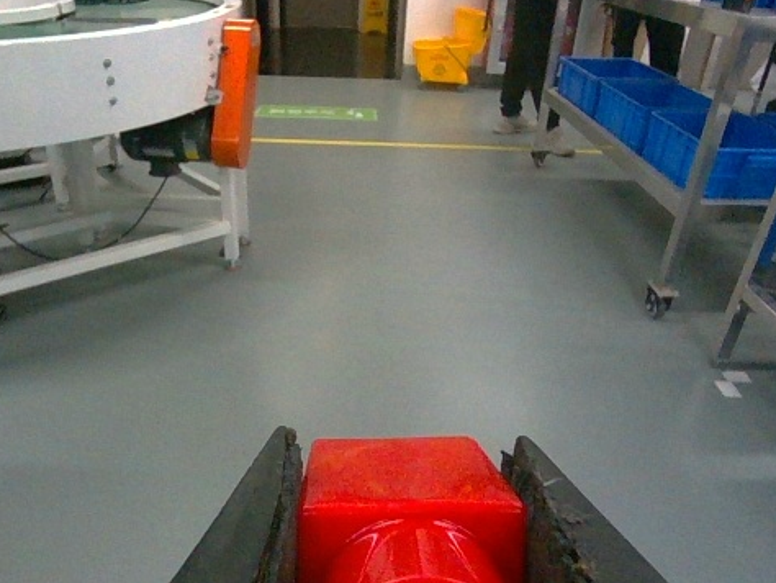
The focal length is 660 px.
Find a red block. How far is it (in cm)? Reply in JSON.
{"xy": [413, 524], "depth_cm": 8.4}
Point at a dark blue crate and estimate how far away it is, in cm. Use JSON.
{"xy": [627, 100], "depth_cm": 238.9}
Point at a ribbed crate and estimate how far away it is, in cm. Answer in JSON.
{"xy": [752, 156], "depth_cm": 188.5}
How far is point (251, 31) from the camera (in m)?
1.931
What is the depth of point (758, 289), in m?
1.738
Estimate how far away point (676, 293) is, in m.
2.071
